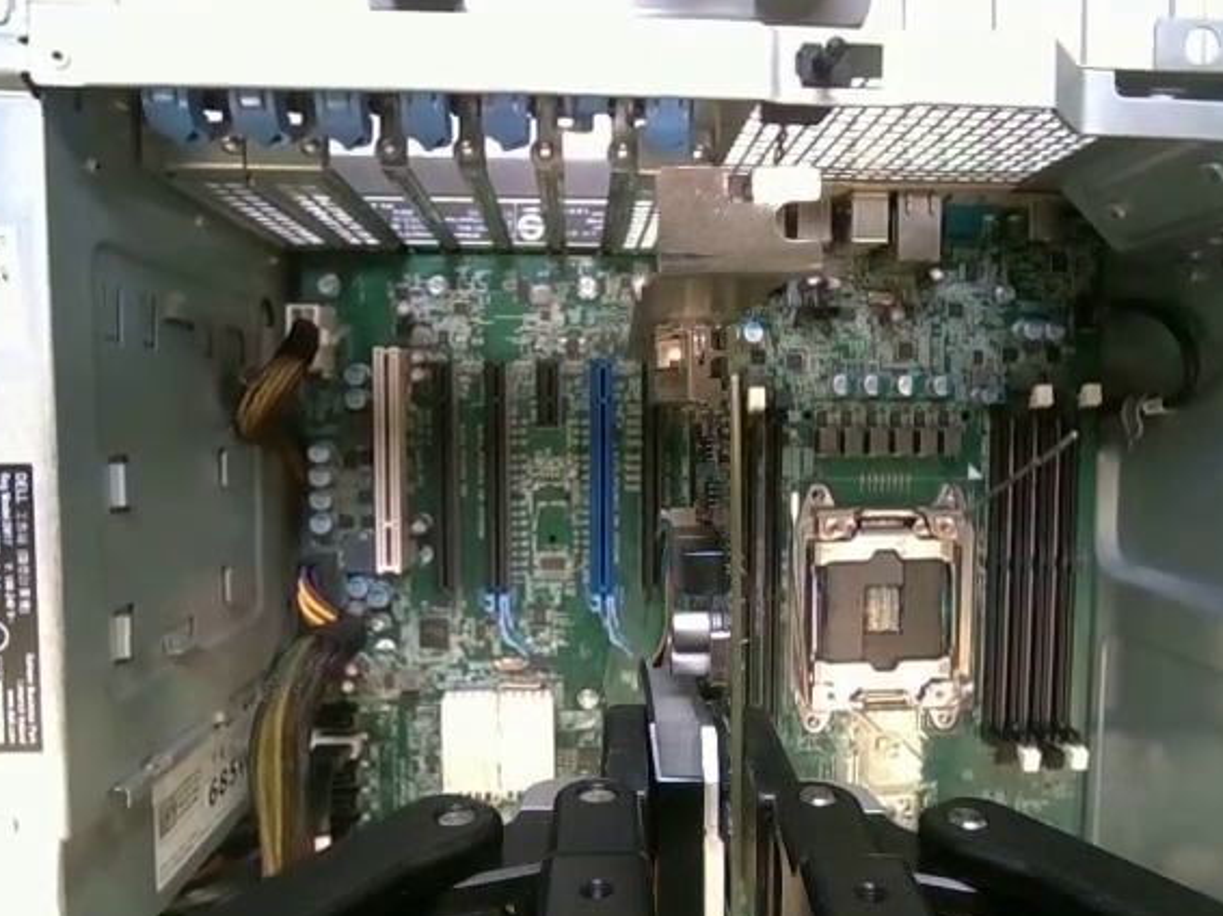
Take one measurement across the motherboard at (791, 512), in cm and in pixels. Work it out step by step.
True span ≈ 31.2 cm
Edge pixels: (306, 504), (1082, 518)
Span in pixels = √((1082 - 306)² + (518 - 504)²) = 776 px
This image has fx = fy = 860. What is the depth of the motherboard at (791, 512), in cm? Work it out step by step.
Depth = focal length × true span / span in pixels = 860 × 31.2 / 776 = 34.6 cm
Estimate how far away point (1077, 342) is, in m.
0.350
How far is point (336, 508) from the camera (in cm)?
33.0
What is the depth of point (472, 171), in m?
0.231
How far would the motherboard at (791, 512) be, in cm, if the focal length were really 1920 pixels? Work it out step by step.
Depth = focal length × true span / span in pixels = 1920 × 31.2 / 776 = 77.2 cm
